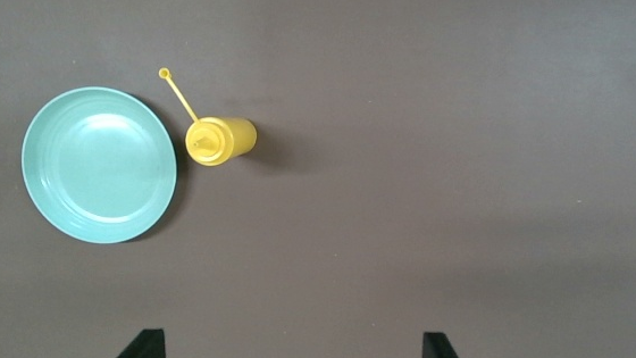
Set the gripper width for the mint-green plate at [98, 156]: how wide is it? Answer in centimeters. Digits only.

19.7

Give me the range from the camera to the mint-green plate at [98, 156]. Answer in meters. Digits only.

0.571

